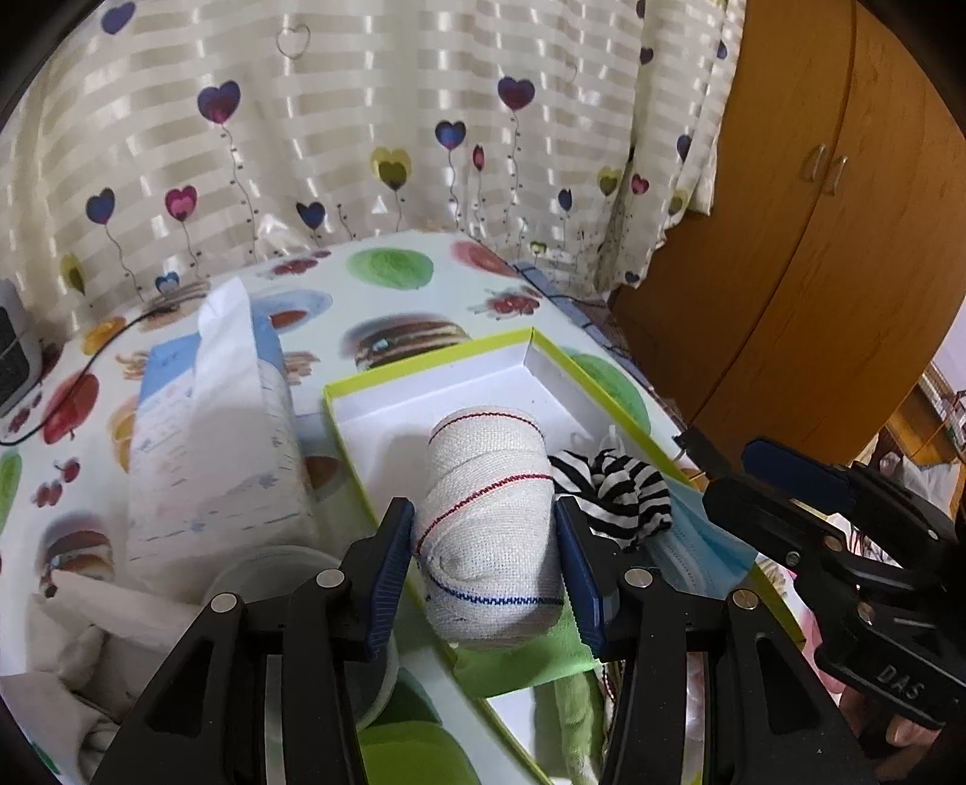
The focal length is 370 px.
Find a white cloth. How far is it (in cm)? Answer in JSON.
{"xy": [484, 541], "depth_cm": 9.2}
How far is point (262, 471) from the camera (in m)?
0.101
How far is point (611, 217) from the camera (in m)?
0.755
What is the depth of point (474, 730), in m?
0.117
